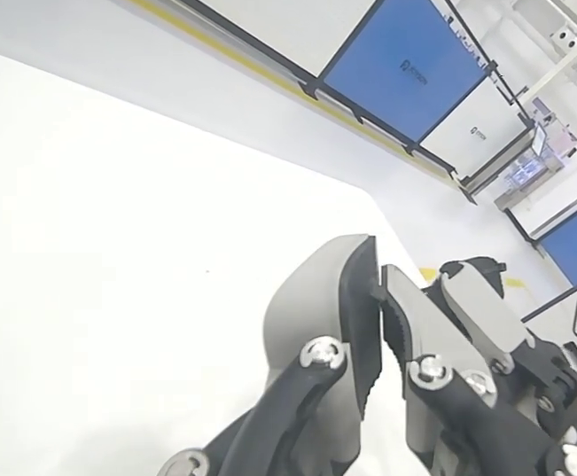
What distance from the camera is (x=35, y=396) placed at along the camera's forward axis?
9.88 inches

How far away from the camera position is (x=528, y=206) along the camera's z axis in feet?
9.05

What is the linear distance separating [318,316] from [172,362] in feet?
0.76

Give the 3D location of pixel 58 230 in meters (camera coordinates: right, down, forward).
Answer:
(-0.155, -0.005, 0.322)

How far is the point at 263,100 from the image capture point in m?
1.74

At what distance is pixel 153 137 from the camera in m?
0.45

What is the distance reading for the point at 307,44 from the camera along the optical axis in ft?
6.18

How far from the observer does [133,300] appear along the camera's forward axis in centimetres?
32.1

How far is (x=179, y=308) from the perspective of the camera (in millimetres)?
339

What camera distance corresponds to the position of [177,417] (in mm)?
286

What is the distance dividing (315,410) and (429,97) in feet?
7.88

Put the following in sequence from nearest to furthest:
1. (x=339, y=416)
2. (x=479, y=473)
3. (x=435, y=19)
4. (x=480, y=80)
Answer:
(x=479, y=473) < (x=339, y=416) < (x=435, y=19) < (x=480, y=80)

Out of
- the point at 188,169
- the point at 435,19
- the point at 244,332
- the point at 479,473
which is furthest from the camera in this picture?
the point at 435,19

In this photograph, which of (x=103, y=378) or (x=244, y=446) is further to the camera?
(x=103, y=378)

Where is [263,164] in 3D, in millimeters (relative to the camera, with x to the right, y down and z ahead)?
(-25, -98, 550)

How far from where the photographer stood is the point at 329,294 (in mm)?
109

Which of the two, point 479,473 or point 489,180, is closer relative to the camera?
point 479,473

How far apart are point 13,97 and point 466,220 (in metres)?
2.50

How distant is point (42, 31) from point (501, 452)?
60.57 inches

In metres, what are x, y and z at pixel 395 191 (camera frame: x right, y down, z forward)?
(0.585, -0.246, 2.001)

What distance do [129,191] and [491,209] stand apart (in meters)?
3.10

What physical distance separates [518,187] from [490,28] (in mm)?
1904

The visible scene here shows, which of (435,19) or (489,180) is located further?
(489,180)
